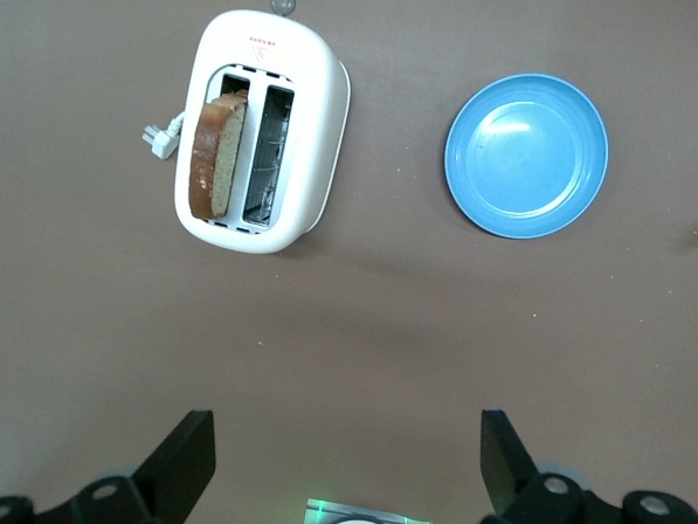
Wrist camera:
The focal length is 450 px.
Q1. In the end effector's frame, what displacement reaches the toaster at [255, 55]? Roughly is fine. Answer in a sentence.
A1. The fingertips need to go 0.10 m left, 0.21 m up and 0.26 m forward.

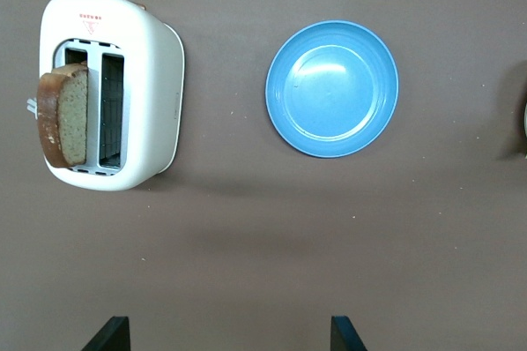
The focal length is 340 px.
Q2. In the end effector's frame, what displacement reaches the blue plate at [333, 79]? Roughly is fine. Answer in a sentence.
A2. The fingertips need to go 0.13 m right, 0.21 m up and 0.38 m forward.

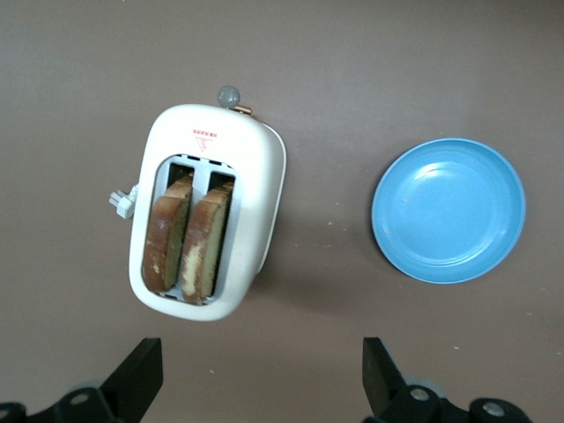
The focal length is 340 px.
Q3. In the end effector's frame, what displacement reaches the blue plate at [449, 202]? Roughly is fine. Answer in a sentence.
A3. The fingertips need to go 0.24 m right, 0.05 m up and 0.31 m forward.

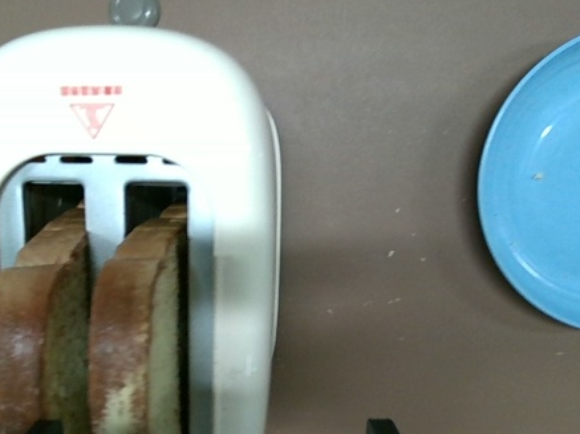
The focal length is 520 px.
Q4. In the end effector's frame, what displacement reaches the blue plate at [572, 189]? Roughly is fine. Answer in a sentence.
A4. The fingertips need to go 0.22 m right, 0.08 m up and 0.18 m forward.

